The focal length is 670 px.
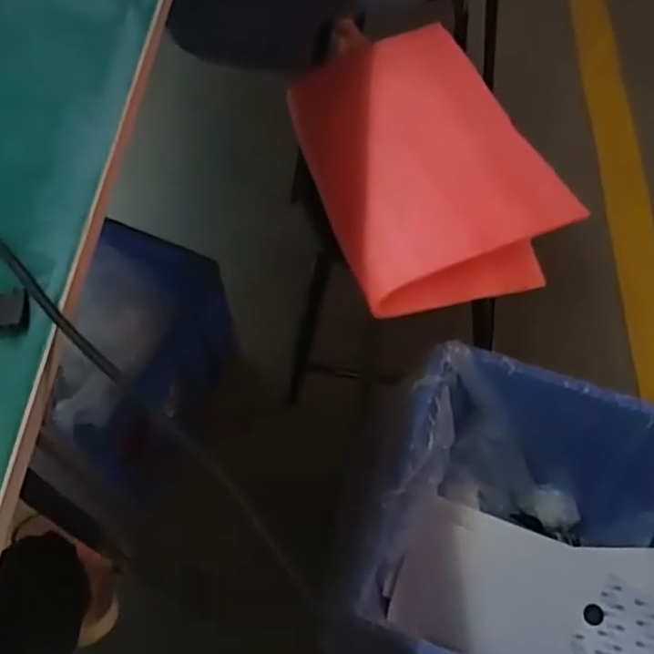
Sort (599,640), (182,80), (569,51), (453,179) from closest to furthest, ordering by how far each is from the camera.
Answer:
1. (453,179)
2. (599,640)
3. (182,80)
4. (569,51)

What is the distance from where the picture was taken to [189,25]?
3.754ft

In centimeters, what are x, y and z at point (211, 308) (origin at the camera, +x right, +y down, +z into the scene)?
(-19.5, -3.2, 114.2)

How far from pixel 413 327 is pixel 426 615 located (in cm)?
49.3

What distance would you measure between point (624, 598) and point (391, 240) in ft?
2.119

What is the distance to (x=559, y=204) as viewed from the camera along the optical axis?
2.703ft

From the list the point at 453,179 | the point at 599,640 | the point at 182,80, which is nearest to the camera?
the point at 453,179

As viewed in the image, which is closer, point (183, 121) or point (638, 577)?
point (638, 577)

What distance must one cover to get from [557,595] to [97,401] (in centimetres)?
77.5

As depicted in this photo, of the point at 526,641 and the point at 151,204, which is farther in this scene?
the point at 151,204

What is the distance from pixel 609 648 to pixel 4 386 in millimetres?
978

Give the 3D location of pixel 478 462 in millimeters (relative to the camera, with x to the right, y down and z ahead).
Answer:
(245, 219, 1091)

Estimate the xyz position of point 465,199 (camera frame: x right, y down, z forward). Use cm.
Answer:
(17.8, -16.4, 86.6)

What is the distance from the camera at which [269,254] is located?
1413 mm

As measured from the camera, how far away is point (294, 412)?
1462 mm

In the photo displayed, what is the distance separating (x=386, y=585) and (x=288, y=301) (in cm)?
63.3

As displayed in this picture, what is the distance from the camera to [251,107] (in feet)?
4.220

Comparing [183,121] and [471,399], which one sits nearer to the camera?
[471,399]

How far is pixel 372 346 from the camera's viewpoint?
4.121 ft

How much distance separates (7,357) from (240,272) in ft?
3.625

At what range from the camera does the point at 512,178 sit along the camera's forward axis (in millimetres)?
871

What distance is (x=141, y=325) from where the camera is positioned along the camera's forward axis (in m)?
0.972

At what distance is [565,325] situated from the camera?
1.375 m
